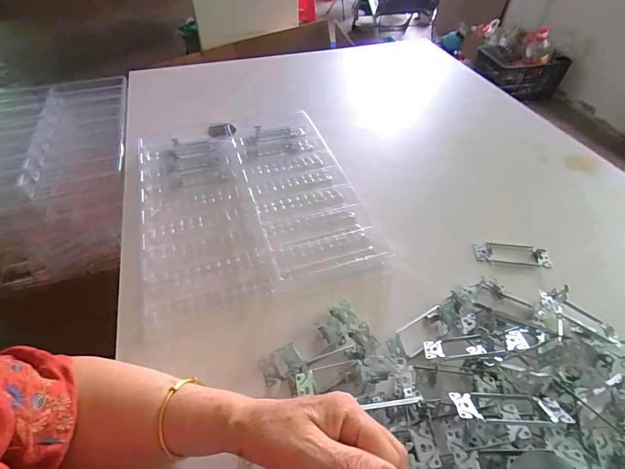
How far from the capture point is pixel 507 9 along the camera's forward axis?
2.21 meters

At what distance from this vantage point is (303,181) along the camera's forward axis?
24.80 inches

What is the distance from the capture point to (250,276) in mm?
494

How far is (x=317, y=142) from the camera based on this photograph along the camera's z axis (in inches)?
26.84

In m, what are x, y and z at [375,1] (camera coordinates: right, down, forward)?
(0.420, -1.543, 2.327)

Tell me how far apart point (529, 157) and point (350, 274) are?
471 mm

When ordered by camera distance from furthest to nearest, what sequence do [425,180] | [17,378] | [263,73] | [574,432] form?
[263,73] > [425,180] > [574,432] > [17,378]

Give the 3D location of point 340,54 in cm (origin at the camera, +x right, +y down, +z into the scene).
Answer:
(7.7, -50.2, 97.8)

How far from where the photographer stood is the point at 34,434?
27.4cm

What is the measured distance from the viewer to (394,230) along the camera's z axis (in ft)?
1.84

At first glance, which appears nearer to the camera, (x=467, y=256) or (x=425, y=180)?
(x=467, y=256)

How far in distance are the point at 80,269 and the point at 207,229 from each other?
1.385 feet

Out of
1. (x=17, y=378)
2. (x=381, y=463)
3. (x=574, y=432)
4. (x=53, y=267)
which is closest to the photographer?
(x=381, y=463)

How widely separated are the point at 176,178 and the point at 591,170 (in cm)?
76.4

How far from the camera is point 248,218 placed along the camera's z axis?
1.847 ft

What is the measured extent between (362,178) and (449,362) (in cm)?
37.3

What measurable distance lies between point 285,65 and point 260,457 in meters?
0.97

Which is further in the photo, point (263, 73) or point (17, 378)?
point (263, 73)

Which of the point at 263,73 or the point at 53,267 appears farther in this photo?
the point at 263,73

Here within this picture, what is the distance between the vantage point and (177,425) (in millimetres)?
294

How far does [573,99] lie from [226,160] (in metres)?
2.27

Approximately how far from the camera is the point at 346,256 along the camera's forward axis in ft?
1.69

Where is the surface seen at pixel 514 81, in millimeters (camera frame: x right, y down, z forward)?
(1193, -900, 2069)
